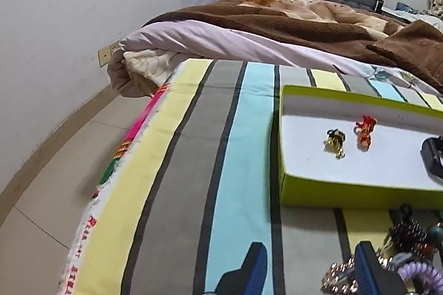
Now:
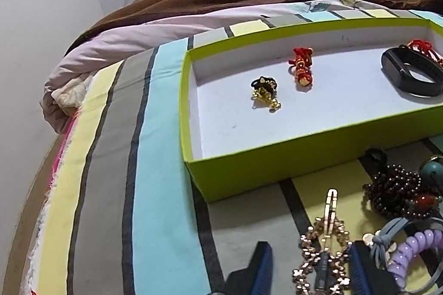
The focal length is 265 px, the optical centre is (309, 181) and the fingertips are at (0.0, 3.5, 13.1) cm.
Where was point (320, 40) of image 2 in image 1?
[382, 113]
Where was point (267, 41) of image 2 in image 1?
[343, 100]
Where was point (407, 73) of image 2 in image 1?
[438, 160]
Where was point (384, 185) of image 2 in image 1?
[404, 230]
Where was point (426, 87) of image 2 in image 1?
out of view
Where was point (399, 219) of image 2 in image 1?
[407, 253]
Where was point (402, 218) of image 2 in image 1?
[409, 253]
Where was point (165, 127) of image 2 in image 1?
[252, 138]
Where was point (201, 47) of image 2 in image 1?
[294, 86]
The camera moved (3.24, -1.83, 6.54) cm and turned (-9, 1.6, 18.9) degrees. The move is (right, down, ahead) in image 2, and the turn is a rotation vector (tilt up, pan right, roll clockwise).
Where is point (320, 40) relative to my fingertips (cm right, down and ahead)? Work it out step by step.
Match in image 1: (382, 113)
Lens distortion: too large to triangulate
Depth by eye ≈ 24.1 cm
Right of the camera ≈ 1.2 cm
Down from the camera ≈ -14.2 cm
Offset = (right, down, depth) - fingertips = (1.2, -14.2, 24.1) - (0.0, 3.5, 13.1) = (1.2, -17.7, 11.0) cm
Between the fingers? no
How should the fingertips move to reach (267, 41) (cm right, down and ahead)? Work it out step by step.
Match in image 1: (343, 100)
Lens distortion: too large to triangulate
Depth by eye ≈ 22.4 cm
Right of the camera ≈ -3.9 cm
Down from the camera ≈ -13.2 cm
Offset = (right, down, depth) - fingertips = (-3.9, -13.2, 22.4) - (0.0, 3.5, 13.1) = (-3.9, -16.7, 9.3) cm
Between the fingers? no
